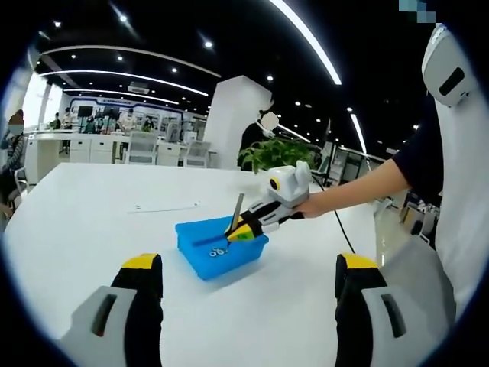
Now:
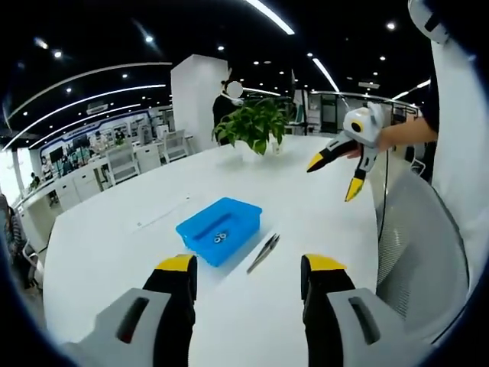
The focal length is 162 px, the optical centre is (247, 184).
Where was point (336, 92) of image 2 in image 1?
[363, 153]
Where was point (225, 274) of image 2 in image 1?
[212, 290]
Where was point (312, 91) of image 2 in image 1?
[341, 146]
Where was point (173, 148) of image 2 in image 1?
[193, 157]
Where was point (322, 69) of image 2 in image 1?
[357, 126]
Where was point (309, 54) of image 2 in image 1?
[349, 109]
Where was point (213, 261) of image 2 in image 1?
[202, 273]
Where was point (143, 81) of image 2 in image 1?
[189, 82]
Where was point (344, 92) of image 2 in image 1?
[371, 154]
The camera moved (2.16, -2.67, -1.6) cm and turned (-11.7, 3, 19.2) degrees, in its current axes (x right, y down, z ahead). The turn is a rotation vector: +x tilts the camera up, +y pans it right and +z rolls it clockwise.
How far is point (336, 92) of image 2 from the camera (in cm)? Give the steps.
Match in image 1: (363, 153)
Lens distortion: too large to triangulate
Depth: about 423.6 cm
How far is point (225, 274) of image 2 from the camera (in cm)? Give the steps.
Match in image 1: (212, 290)
Lens distortion: too large to triangulate
Depth: about 26.1 cm
